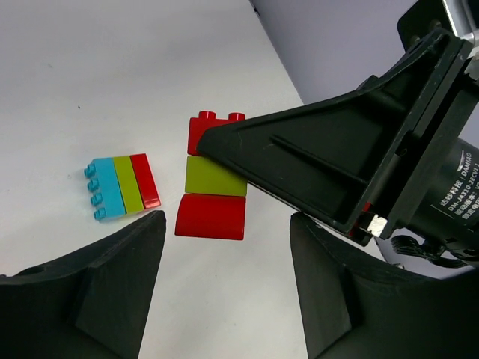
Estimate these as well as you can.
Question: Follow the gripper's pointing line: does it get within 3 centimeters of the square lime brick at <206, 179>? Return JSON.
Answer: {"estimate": true}

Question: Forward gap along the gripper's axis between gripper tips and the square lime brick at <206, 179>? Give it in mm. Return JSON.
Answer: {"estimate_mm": 14}

